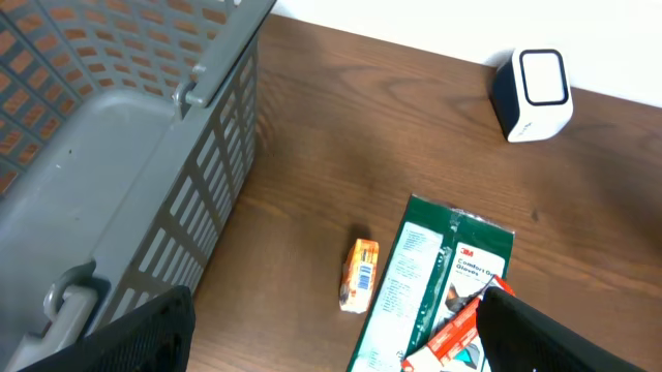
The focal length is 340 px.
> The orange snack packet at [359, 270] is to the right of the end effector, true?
Yes
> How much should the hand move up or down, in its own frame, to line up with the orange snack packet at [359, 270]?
Down: 0.169m
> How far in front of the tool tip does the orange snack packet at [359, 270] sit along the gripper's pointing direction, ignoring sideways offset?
0.215m
